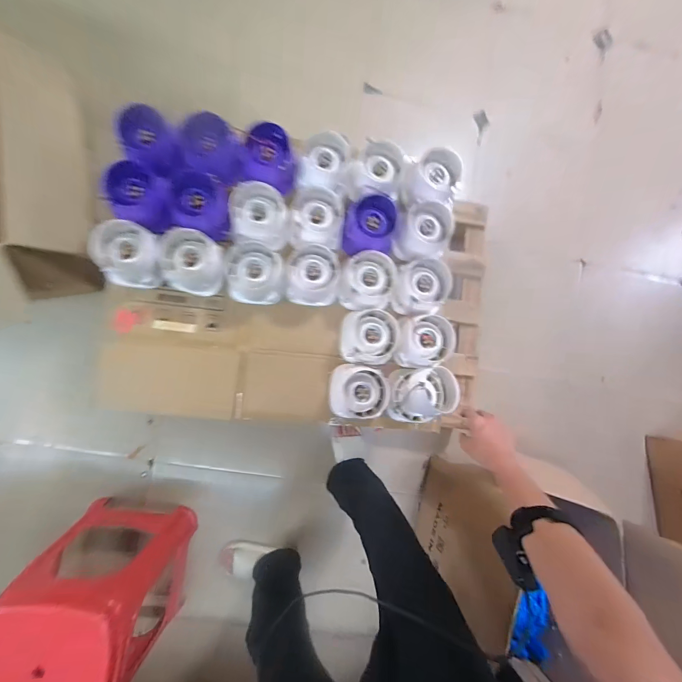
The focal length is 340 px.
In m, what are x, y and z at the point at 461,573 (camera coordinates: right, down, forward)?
(0.303, 0.596, 0.847)

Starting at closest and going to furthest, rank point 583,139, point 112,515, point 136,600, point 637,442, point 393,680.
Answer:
point 393,680
point 136,600
point 112,515
point 637,442
point 583,139

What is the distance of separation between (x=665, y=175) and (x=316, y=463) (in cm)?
180.0

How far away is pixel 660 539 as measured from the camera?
2.510ft

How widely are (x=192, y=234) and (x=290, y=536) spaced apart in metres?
0.972

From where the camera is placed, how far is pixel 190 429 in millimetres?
1097

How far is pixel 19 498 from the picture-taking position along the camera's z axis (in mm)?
1049

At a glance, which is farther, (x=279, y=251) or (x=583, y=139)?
(x=583, y=139)

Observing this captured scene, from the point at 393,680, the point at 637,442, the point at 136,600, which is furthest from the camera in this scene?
the point at 637,442

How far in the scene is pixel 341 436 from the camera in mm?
1155

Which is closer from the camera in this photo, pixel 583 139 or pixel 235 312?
pixel 235 312

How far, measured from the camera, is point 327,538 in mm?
1054

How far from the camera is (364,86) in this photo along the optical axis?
1.311 meters

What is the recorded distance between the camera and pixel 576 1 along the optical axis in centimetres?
139.1

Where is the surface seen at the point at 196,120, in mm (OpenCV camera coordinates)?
(-332, -498, 768)

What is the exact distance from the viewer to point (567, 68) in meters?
1.452

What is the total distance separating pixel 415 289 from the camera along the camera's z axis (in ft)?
2.749

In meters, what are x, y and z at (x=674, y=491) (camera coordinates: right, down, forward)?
(1.192, 0.546, 1.240)

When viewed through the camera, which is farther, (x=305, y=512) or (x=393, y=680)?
(x=305, y=512)

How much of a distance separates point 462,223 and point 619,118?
90.5cm

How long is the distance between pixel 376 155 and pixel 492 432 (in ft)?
2.277

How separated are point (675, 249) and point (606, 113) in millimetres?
620

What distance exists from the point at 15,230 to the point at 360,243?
0.801 m
